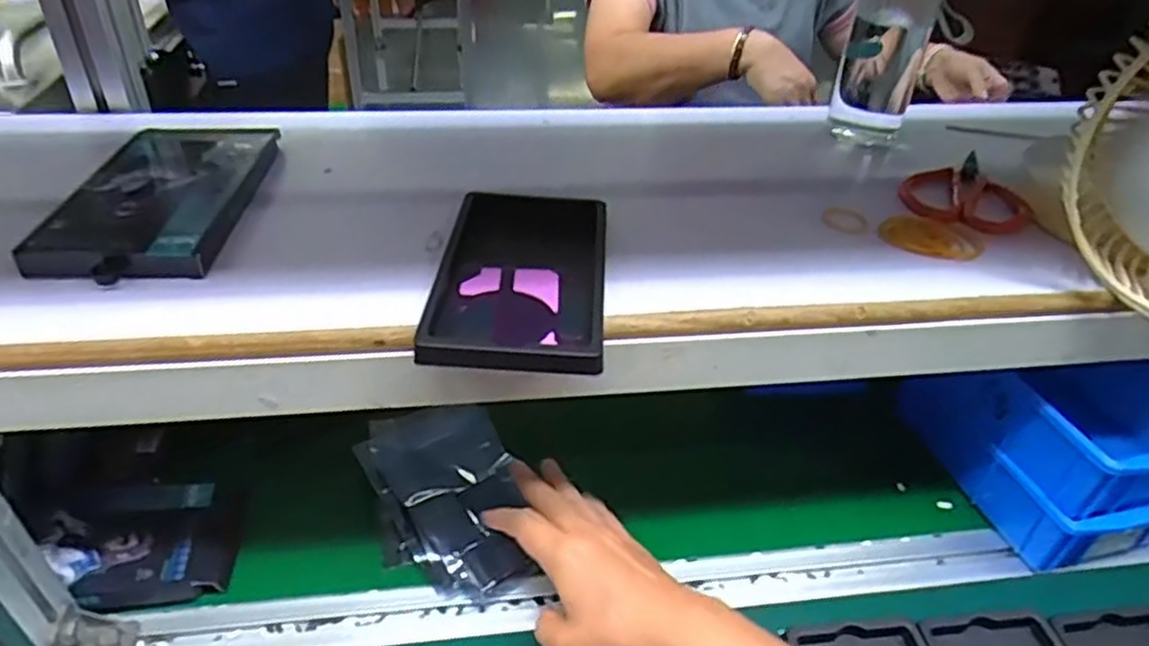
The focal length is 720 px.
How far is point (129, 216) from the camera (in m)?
0.45
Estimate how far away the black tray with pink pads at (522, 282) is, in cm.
41.3
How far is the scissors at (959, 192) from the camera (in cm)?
53.2
